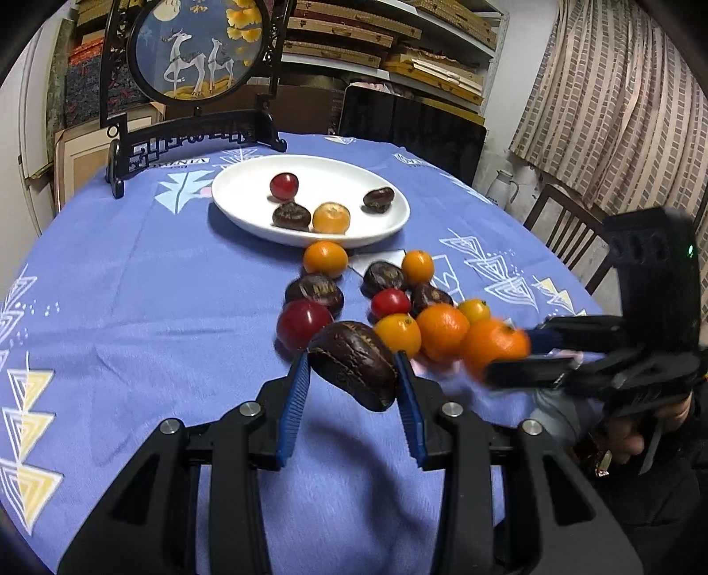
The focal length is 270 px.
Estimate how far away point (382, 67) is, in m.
1.106
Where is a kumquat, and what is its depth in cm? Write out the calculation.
Pixel: (331, 218)
Endpoints: (312, 216), (350, 219)
Apparent size = √((350 − 312)² + (219 − 216)²) = 38 px
Physical size ≈ 4.0 cm
Depth = focal length × physical size ÷ apparent size = 270 × 4.0 ÷ 38 = 28.4 cm
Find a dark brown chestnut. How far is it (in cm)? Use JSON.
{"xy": [354, 365], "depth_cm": 10.0}
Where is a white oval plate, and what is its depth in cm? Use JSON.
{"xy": [248, 177], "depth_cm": 35.4}
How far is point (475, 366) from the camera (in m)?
0.139
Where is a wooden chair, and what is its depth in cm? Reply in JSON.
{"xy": [570, 229], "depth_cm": 70.6}
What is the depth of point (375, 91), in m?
1.081
